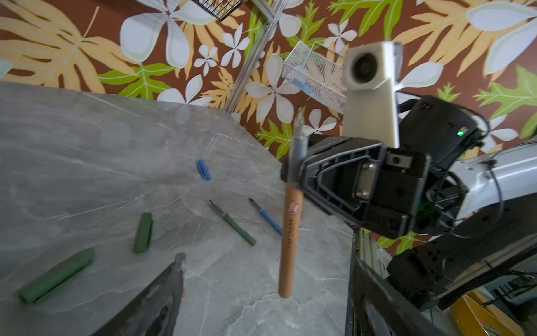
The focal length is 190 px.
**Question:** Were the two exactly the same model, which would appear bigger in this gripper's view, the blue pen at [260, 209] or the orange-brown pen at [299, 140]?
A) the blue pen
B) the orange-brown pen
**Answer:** B

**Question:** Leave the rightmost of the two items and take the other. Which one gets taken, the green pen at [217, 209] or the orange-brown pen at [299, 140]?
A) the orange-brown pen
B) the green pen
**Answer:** B

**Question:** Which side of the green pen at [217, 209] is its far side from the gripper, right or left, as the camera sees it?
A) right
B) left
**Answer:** B

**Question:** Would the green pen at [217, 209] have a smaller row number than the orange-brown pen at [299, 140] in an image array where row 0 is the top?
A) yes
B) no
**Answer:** B

